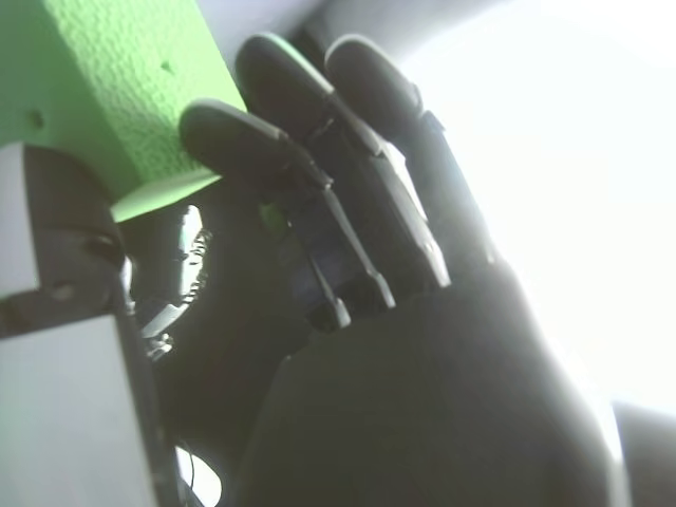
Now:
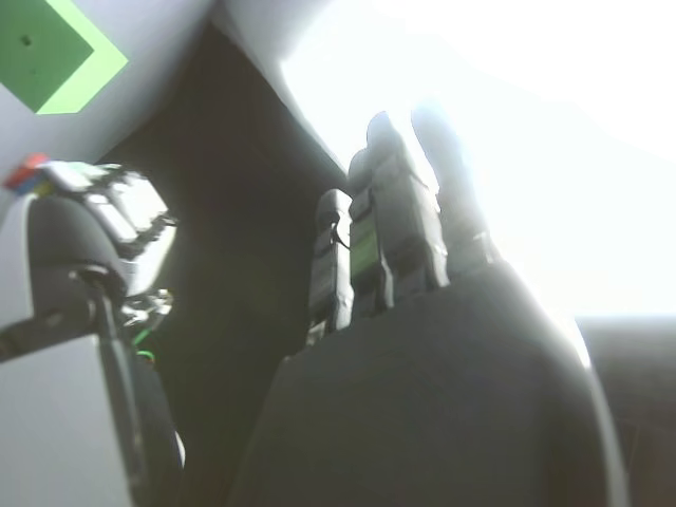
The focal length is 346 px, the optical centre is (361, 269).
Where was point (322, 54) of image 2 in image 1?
[417, 82]
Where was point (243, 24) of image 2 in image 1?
[337, 37]
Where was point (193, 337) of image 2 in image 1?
[221, 337]
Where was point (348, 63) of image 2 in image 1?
[444, 97]
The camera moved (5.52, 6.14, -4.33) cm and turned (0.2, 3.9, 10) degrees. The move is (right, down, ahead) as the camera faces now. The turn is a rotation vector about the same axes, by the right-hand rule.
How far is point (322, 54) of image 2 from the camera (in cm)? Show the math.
Same point in image 1: (417, 82)
Lens distortion: small
Without the rotation = (417, 82) rotated by (-0.2, -3.9, -10) degrees = (360, 80)
Disparity in x = 360 - 322 = 38 px
Pixels from centre = 360 - 361 = -1 px
Depth = (focal length * move right - pixels from centre * move ahead) / disparity = (346 * 5.52 - (-1) * (-4.33)) / 38 = (1909.92 - 4.33) / 38 = 1905.59 / 38 = 50.1 cm
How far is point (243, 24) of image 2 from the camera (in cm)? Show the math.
Same point in image 1: (337, 37)
Lens distortion: small
Without the rotation = (337, 37) rotated by (-0.2, -3.9, -10) degrees = (273, 46)
Disparity in x = 273 - 243 = 30 px
Pixels from centre = 273 - 361 = -88 px
Depth = (focal length * move right - pixels from centre * move ahead) / disparity = (346 * 5.52 - (-88) * (-4.33)) / 30 = (1909.92 - 381.04) / 30 = 1528.88 / 30 = 51.0 cm
